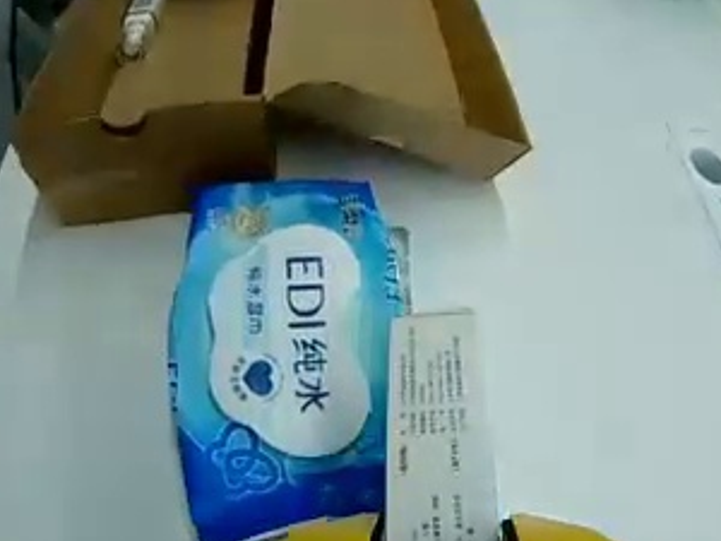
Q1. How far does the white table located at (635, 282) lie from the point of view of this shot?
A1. roughly 29.9 centimetres

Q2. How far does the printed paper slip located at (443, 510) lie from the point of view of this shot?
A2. roughly 10.6 centimetres

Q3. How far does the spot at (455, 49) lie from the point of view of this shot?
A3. roughly 36.8 centimetres

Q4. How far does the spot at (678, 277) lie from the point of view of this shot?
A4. roughly 30.2 centimetres

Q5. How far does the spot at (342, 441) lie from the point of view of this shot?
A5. roughly 21.8 centimetres

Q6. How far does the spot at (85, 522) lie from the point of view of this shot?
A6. roughly 22.2 centimetres

